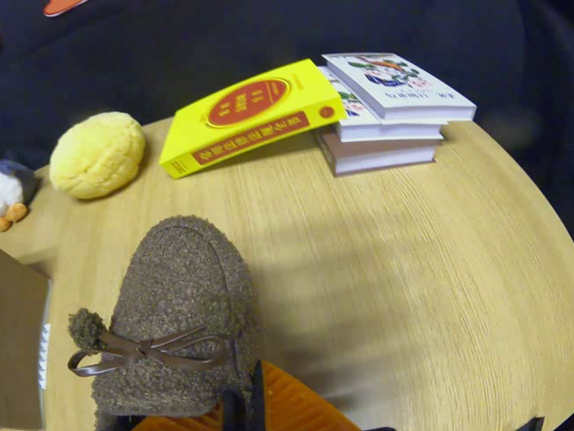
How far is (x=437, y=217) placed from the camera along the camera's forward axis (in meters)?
0.328

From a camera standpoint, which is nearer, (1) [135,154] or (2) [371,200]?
(2) [371,200]

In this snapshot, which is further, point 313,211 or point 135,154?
point 135,154

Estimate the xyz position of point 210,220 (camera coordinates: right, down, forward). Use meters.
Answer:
(-0.096, 0.006, 0.361)

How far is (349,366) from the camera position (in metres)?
0.231

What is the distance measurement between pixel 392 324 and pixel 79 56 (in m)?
0.776

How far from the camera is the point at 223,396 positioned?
9.3cm

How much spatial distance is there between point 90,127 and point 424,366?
21.69 inches

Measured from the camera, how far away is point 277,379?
0.113 meters

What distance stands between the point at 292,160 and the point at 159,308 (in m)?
0.330

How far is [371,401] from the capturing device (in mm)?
205

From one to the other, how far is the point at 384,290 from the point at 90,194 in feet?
1.454

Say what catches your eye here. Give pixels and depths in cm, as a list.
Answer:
- wooden table (424, 288): 27.2 cm
- yellow book (251, 115): 37.7 cm
- yellow bun-shaped plush (98, 155): 35.3 cm
- brown fuzzy shoe (180, 306): 12.8 cm

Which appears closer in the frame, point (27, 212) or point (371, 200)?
point (371, 200)

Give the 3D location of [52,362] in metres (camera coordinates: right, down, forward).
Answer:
(-0.292, 0.208, 0.234)

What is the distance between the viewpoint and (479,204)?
0.335m

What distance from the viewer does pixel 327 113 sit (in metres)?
0.354

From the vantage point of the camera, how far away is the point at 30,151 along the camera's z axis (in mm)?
605
